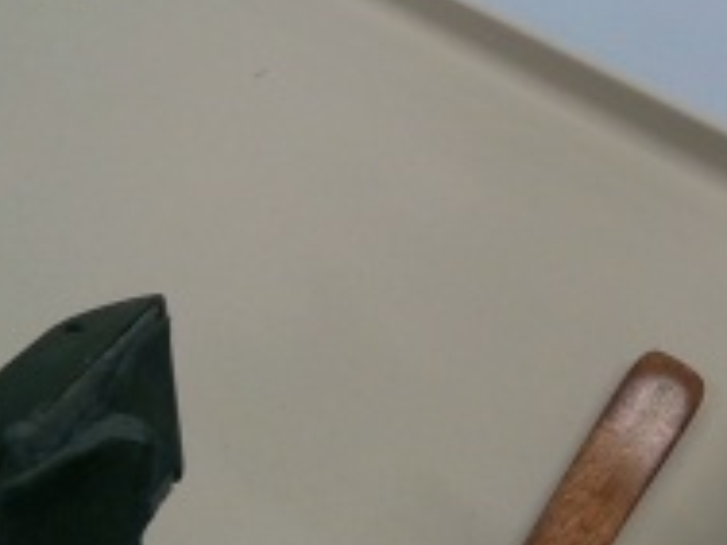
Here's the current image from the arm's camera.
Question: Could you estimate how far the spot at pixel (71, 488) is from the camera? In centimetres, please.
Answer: 7.4 cm.

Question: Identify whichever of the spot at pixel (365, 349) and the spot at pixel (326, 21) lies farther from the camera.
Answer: The spot at pixel (326, 21).

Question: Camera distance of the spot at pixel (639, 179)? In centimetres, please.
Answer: 21.1 cm.

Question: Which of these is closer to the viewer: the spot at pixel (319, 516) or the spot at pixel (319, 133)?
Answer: The spot at pixel (319, 516).

